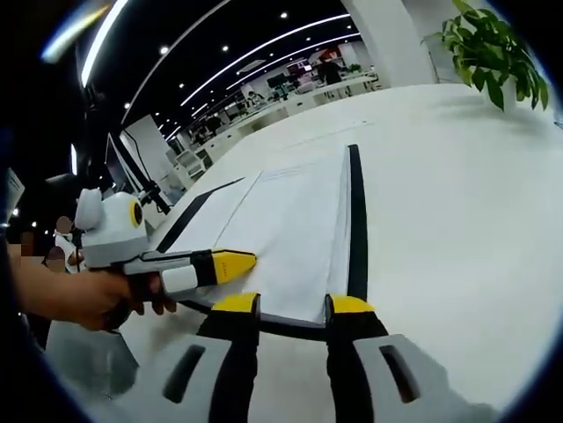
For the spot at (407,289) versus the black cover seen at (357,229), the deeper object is the black cover seen at (357,229).
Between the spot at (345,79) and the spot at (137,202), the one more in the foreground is the spot at (137,202).
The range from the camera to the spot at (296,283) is 0.143 metres.
